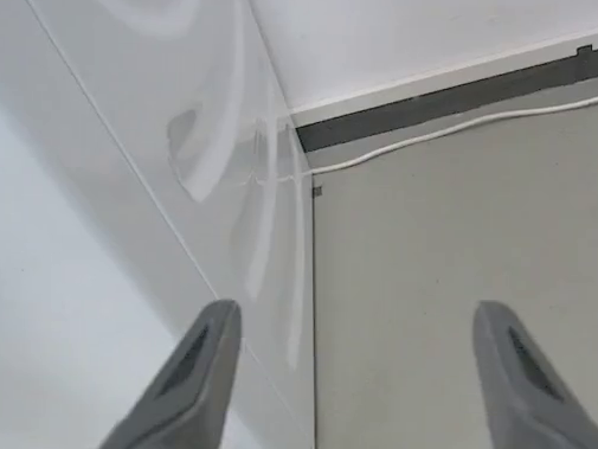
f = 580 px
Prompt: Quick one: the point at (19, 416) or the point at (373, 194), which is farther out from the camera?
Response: The point at (373, 194).

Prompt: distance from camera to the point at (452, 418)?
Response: ~504 millimetres.

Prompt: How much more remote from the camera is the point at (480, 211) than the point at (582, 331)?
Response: ~153 millimetres.

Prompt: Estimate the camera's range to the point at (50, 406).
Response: ~356 millimetres.

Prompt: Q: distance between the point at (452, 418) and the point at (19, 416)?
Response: ~349 millimetres.

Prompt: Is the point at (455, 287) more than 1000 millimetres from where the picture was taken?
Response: No.

